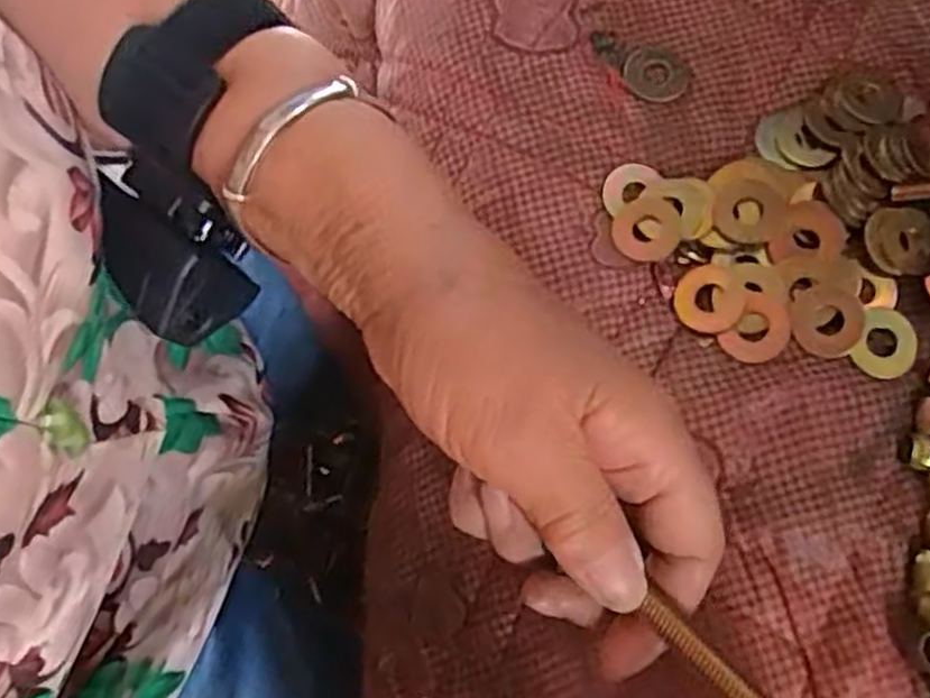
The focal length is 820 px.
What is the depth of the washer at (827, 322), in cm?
27.9
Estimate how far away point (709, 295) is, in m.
0.283
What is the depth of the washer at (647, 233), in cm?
29.3
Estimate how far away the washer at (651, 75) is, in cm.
31.0
